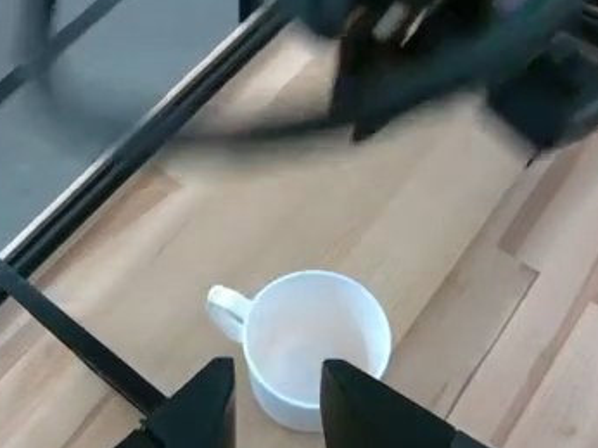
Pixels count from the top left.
forward distance from the fingertips along the gripper's axis to the white mug located at x=301, y=332:
9 in
the white mug located at x=301, y=332 lateral side relative to the gripper:
right
